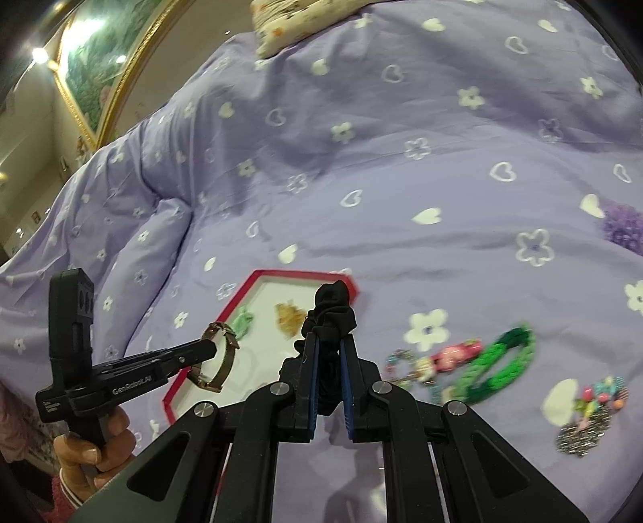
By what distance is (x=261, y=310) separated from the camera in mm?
375

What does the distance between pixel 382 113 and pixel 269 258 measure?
1.116 feet

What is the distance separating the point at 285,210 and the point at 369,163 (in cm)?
18.8

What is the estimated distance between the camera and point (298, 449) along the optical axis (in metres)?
0.18

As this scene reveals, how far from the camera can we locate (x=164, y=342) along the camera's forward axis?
450 mm

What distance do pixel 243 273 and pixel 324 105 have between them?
36.2 centimetres

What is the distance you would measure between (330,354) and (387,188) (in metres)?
0.31

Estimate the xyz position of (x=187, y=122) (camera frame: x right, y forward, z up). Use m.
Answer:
(-0.364, 0.480, 0.403)

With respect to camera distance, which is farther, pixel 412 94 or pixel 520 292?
pixel 412 94

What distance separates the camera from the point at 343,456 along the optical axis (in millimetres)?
167

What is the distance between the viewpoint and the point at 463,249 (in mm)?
238

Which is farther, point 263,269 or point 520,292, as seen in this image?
point 263,269

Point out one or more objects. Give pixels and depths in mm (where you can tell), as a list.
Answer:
- green braided band (497, 366)
- black scrunchie (334, 301): 134 mm
- beaded bracelet (433, 362)

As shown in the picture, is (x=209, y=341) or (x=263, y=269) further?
(x=263, y=269)

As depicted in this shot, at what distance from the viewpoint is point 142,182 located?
2.307ft

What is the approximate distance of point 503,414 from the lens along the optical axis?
0.13 metres

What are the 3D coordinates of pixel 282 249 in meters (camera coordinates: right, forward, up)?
(-0.080, 0.444, 0.049)

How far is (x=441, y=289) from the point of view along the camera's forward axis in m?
0.23
